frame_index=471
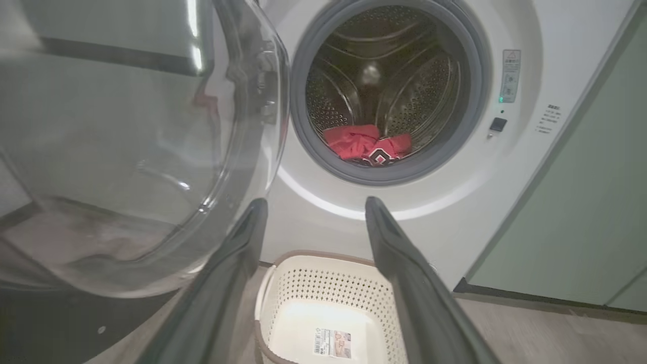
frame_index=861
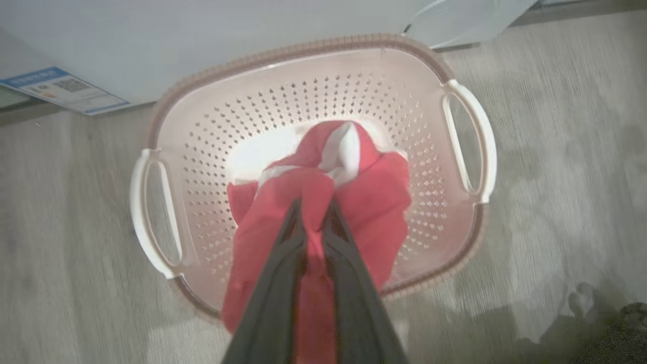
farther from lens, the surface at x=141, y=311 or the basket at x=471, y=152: The basket at x=471, y=152
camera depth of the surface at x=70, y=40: 219 mm
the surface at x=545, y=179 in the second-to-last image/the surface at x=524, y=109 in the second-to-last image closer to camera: The surface at x=524, y=109 in the second-to-last image
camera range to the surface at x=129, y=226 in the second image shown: 366 mm
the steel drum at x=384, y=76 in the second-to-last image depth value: 747 mm
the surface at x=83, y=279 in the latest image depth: 355 mm
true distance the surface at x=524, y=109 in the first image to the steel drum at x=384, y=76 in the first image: 425 mm
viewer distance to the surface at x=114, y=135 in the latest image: 372 mm
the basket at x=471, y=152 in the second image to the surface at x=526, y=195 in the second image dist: 137 mm
